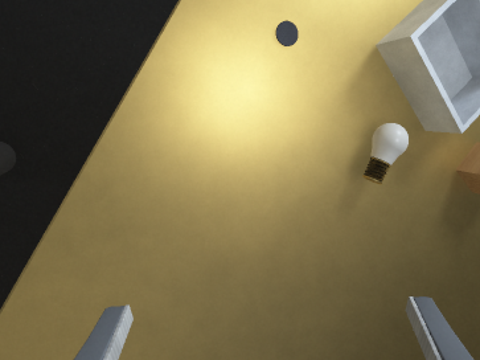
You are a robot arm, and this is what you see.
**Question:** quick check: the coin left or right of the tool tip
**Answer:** right

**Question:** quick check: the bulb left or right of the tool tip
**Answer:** right

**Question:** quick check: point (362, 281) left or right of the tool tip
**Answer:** right

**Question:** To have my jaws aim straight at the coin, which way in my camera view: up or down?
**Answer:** up

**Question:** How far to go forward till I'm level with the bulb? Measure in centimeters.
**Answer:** 28.5

